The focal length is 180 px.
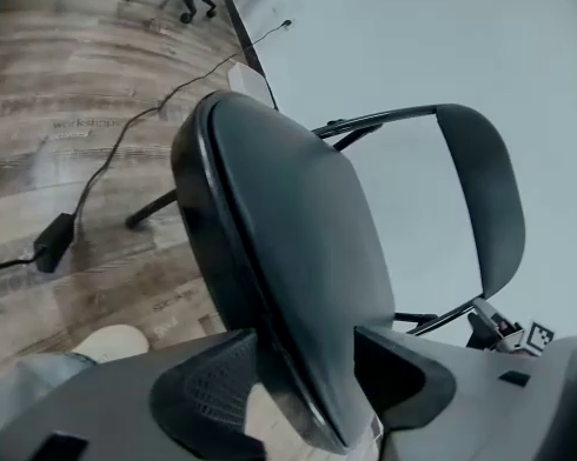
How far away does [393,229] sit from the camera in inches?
27.03

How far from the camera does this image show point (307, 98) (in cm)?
77.2

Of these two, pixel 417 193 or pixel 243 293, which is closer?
pixel 243 293

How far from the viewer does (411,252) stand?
658mm

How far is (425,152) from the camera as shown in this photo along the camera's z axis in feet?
1.78

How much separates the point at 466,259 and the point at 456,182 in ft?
1.03

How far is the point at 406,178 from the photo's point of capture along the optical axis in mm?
611

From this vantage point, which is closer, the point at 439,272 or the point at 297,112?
the point at 439,272

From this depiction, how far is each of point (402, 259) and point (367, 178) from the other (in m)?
0.39

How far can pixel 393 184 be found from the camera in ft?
2.12

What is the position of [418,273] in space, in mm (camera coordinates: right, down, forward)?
(574, 185, 652)

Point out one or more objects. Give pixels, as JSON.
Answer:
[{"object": "seat", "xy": [294, 240]}, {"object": "backrest", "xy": [488, 193]}, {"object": "power adapter", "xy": [52, 240]}]

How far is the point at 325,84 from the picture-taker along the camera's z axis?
0.70m

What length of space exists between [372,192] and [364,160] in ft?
0.47

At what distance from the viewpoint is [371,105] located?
2.027 ft

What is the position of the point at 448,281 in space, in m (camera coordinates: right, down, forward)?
(0.687, 0.214, 0.575)

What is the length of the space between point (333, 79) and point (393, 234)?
764mm

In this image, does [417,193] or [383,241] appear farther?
[383,241]
